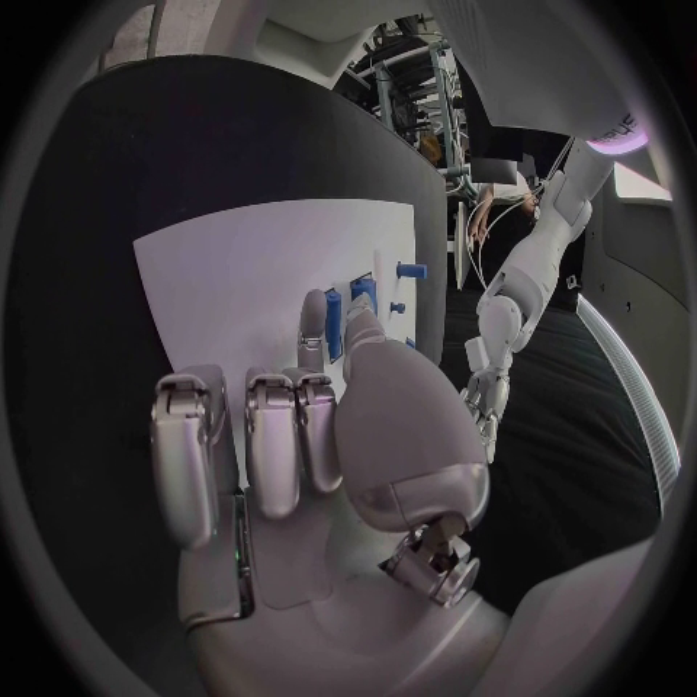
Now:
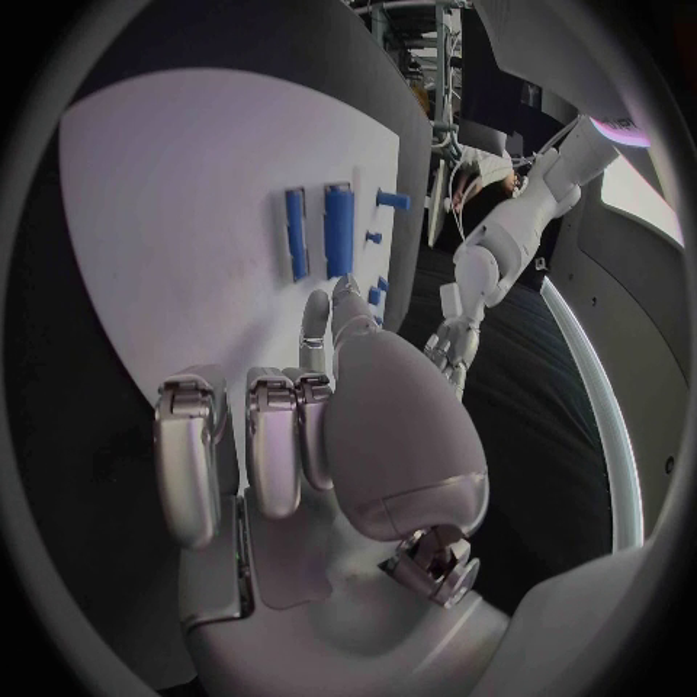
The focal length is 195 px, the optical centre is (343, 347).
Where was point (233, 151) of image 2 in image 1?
[273, 272]
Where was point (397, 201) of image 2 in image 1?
[416, 271]
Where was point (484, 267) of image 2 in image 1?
[505, 316]
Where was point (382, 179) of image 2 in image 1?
[401, 252]
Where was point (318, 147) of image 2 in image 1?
[340, 247]
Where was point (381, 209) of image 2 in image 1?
[402, 281]
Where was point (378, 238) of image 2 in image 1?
[402, 308]
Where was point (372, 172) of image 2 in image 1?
[391, 248]
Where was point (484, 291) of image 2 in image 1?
[508, 339]
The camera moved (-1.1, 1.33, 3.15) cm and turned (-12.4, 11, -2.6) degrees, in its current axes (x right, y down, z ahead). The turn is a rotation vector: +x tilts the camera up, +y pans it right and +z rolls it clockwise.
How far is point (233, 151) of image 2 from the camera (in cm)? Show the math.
In image 1: (273, 272)
Lens distortion: too large to triangulate
Depth by eye ≈ 7.6 cm
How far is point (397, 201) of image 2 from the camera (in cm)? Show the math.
In image 1: (416, 271)
Lens distortion: too large to triangulate
Depth by eye ≈ 21.6 cm
